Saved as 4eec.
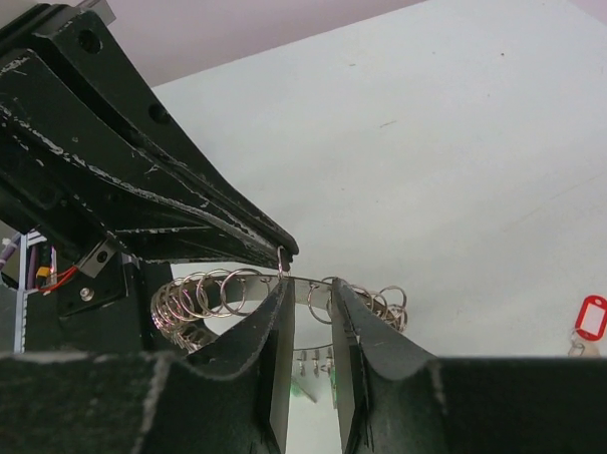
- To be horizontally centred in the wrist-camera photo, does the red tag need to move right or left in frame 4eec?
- left
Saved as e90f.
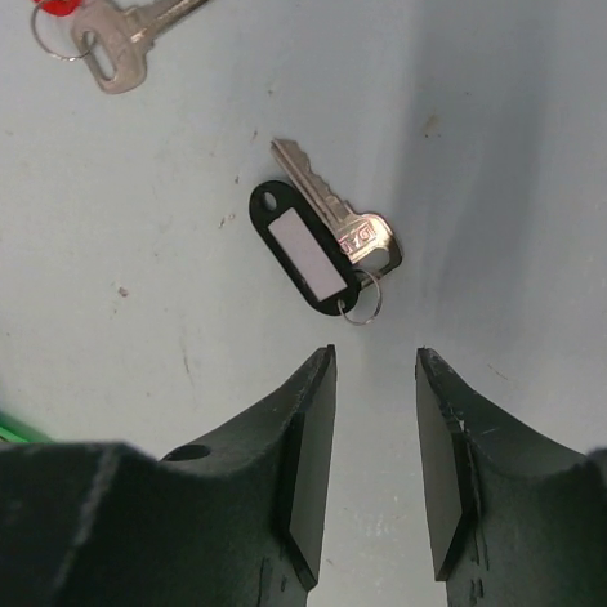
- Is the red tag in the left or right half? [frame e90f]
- left
